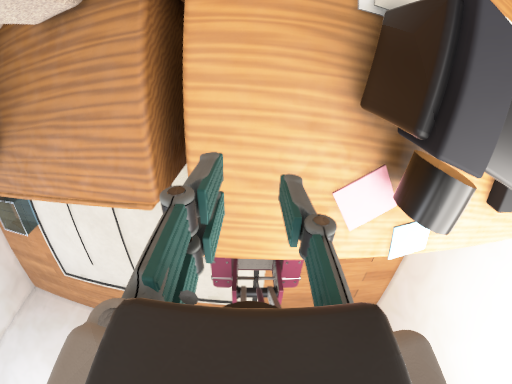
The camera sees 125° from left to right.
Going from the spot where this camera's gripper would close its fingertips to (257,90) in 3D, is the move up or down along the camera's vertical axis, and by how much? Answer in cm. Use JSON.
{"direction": "up", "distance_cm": 12.5}

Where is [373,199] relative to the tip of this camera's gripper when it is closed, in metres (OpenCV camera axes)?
(0.180, 0.006, 0.190)

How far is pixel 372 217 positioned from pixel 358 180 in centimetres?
7.6

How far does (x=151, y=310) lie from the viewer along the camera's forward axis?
2.0 cm

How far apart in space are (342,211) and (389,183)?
85 millimetres

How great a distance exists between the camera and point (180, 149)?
16.96 inches

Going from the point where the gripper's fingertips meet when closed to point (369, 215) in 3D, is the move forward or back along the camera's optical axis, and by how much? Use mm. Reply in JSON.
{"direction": "forward", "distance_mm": 204}

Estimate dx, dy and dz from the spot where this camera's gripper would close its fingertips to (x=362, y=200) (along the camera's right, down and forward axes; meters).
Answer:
(0.161, 0.008, 0.191)

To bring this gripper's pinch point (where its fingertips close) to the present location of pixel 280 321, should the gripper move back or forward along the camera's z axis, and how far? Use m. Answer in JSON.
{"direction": "back", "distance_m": 0.112}

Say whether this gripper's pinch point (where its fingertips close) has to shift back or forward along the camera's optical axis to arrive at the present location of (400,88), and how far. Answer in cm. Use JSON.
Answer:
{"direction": "forward", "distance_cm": 4.1}

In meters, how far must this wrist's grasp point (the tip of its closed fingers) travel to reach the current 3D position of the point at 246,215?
0.21

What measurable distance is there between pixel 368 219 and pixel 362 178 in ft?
0.25

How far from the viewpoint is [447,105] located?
0.422ft

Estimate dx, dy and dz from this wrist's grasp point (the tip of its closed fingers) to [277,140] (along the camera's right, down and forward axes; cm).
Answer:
(3.0, -7.0, 15.5)

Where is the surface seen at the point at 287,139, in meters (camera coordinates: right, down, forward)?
(0.040, -0.066, 0.287)

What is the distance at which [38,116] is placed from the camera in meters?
0.26

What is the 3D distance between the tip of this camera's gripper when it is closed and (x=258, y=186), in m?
0.19

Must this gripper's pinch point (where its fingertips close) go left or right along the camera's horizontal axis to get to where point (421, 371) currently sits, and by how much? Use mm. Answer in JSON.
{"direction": "right", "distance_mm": 34}

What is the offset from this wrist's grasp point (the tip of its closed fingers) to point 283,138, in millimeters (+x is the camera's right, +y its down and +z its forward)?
(37, -72, 154)

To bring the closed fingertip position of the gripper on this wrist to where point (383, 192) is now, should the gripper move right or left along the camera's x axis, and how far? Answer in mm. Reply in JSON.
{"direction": "right", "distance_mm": 195}
